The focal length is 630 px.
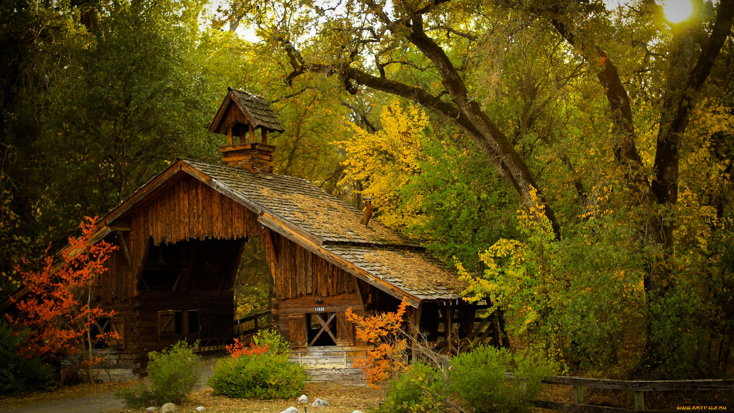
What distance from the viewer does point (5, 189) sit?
19.6 metres

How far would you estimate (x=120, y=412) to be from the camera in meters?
12.8

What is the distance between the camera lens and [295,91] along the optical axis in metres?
31.4

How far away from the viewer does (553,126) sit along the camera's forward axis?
876 inches

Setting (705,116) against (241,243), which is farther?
(241,243)

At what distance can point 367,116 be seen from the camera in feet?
125

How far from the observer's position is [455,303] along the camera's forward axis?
17.0m

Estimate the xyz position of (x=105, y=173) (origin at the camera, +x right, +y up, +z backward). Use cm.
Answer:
(-1037, 131, -2514)

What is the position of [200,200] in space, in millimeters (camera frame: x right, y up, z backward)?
(-4727, 157, -17969)

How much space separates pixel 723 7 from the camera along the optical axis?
12.3 meters

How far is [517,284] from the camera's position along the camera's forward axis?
47.1 ft

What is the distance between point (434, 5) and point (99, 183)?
15645 mm

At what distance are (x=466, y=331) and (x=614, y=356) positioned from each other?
20.7 feet

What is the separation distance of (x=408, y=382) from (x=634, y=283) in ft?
15.7

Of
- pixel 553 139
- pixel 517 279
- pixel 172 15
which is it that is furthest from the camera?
pixel 172 15

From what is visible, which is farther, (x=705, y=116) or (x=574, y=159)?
(x=574, y=159)

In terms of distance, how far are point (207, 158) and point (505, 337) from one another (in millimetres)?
15190

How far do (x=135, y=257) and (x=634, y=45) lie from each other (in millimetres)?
14723

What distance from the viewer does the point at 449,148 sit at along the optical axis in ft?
67.6

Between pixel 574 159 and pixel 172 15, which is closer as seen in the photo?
pixel 574 159

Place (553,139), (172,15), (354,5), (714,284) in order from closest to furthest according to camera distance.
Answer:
(714,284) < (354,5) < (553,139) < (172,15)

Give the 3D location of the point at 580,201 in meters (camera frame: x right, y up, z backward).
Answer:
(6.10, 0.14, -18.11)

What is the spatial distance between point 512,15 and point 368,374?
8.60 meters
